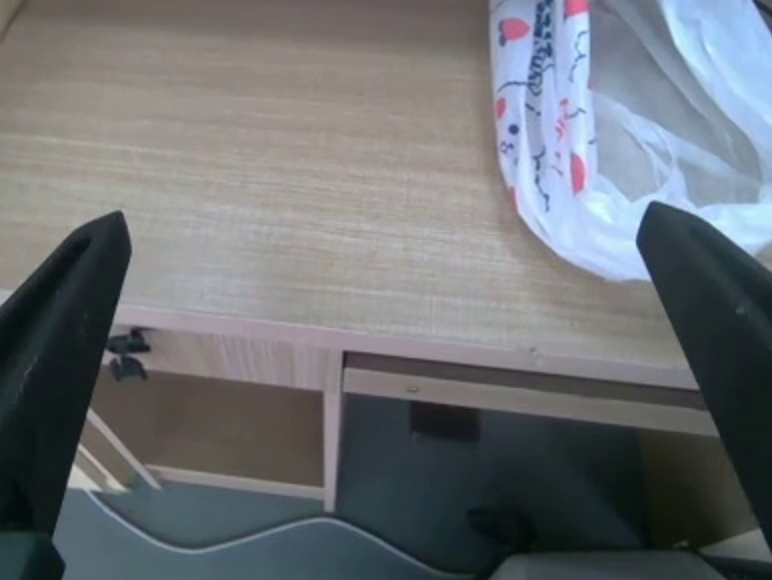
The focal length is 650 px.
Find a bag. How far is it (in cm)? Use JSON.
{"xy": [621, 107], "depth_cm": 49.2}
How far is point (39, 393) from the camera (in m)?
0.09
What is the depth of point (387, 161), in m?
0.48
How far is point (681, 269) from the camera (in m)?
0.11
